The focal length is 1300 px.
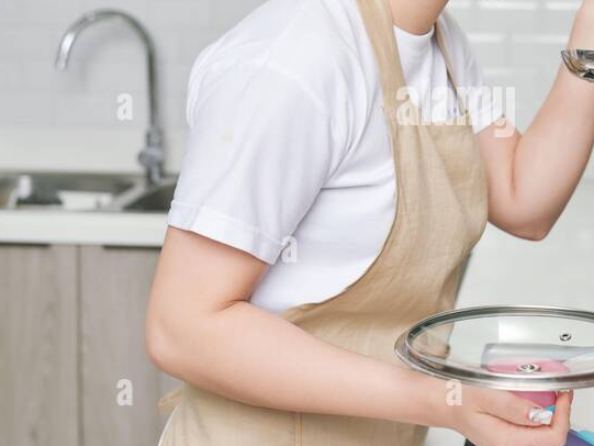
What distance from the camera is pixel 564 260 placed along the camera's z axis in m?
2.27

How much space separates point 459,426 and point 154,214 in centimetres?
145

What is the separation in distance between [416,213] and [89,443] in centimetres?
150

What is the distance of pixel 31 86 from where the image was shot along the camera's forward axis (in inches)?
127

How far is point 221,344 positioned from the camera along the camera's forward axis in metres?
1.17

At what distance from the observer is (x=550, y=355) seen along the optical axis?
3.66 ft

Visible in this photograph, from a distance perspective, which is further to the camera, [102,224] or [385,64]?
[102,224]

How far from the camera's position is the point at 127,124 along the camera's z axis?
3.20 m

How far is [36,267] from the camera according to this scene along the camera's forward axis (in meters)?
2.60

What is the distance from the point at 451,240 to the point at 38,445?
5.00 ft

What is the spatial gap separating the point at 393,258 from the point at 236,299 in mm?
187

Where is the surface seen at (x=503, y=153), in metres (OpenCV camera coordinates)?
(0.26, -0.09, 1.64)

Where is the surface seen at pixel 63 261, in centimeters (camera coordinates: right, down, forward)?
(-45, 7, 259)

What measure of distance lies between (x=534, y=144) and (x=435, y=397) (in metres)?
0.57

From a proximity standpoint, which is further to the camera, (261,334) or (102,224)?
(102,224)

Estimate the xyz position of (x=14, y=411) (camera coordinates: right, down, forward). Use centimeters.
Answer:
(-55, 37, 265)

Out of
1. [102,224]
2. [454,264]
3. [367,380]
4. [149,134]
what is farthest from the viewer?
[149,134]

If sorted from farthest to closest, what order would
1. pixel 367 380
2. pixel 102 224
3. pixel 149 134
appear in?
pixel 149 134 → pixel 102 224 → pixel 367 380

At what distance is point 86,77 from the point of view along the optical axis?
321 cm

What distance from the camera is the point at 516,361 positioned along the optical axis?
108cm

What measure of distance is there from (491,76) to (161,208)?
2.73 feet

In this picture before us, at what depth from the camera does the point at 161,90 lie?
318 centimetres
